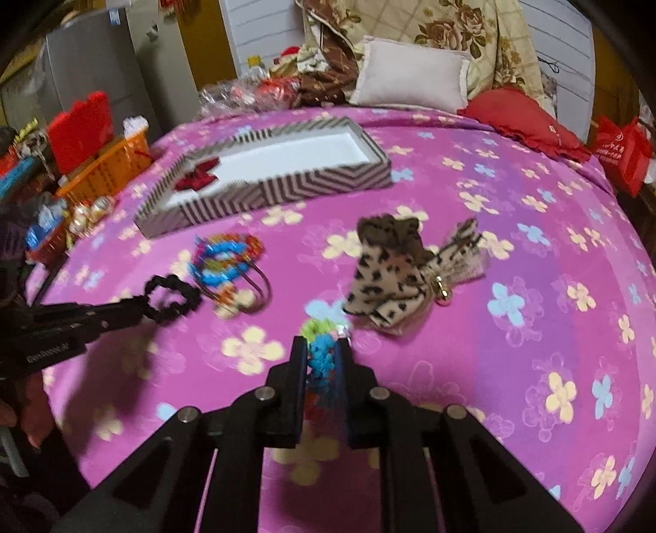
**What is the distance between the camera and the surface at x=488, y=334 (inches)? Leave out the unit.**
5.8

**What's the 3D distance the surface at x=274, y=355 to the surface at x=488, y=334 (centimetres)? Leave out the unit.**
15.4

